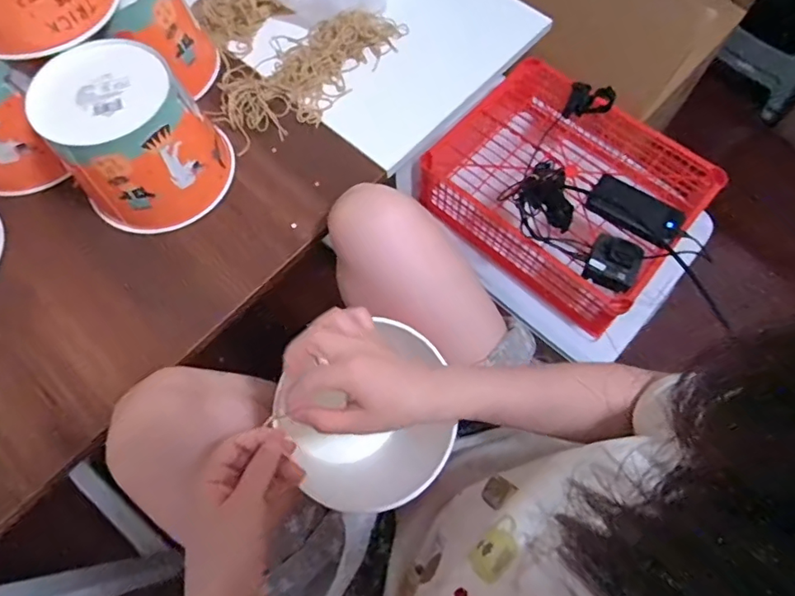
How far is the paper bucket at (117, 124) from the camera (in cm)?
53.5
